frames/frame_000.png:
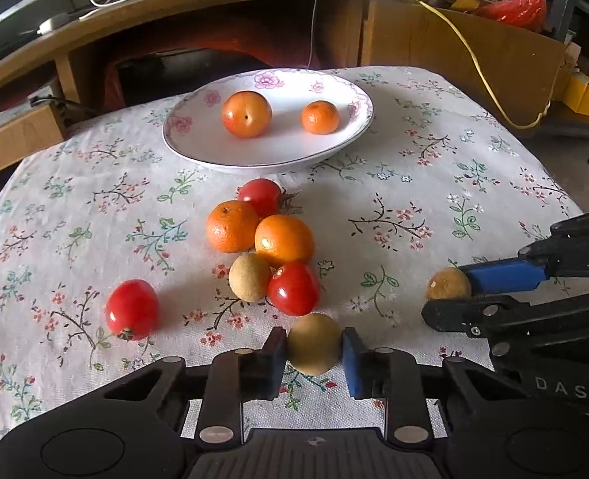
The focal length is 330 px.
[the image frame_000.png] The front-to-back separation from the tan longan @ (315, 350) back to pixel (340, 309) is 4.6 centimetres.
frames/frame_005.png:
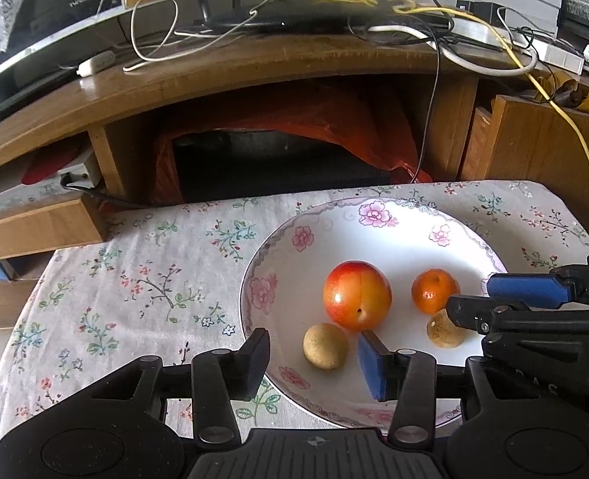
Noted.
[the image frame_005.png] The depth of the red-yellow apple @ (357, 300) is 19.2 centimetres.
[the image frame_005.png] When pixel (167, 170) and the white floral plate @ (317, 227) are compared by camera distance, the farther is pixel (167, 170).
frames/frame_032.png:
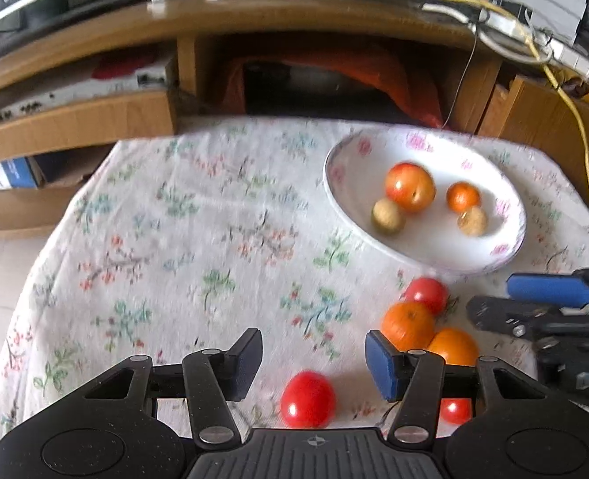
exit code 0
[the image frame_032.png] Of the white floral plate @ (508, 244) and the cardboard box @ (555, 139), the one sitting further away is the cardboard box.
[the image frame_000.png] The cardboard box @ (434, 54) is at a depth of 40.6 centimetres.
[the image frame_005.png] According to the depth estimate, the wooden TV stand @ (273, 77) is 26.7 centimetres from the camera.
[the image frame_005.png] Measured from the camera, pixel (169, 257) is 28.5 centimetres away.
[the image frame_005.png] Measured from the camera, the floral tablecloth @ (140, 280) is 26.4 centimetres away.
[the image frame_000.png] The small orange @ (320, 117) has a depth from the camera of 26.9 centimetres.
